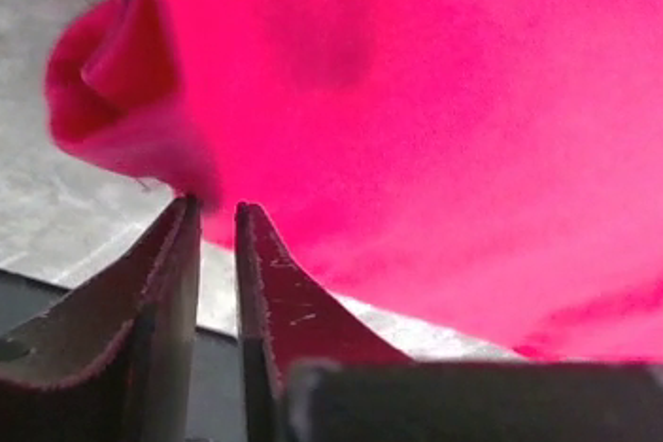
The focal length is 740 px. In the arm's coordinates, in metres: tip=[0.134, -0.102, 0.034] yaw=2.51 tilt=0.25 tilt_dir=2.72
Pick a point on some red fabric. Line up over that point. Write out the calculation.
Red fabric: pixel (490, 4)
Going straight down, the gripper lands at: (198, 137)
Error right in the image ~ 0.064 m
Error up in the image ~ 0.024 m
Image right, in the arm's axes = (cos(yaw), sin(yaw)) = (cos(2.51), sin(2.51)) = (-0.807, 0.590)
Image up, in the arm's axes = (-sin(yaw), cos(yaw)) = (-0.590, -0.807)
Move = error right * image right + error up * image up = 0.064 * (-0.807, 0.590) + 0.024 * (-0.590, -0.807) = (-0.066, 0.018) m
New position = tip + move = (0.134, -0.102) + (-0.066, 0.018) = (0.068, -0.084) m
Distance to move = sqrt((-0.066)**2 + 0.018**2) = 0.068 m
Already lined up (within 0.02 m)? 0.068 >= 0.02, so no
